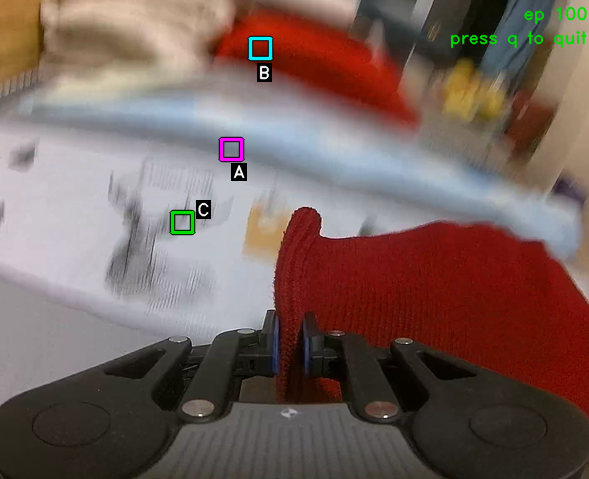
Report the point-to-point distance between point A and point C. roughly 10.1 in
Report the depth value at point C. roughly 16.0 in
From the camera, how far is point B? roughly 25.7 in
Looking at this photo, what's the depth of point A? roughly 23.8 in
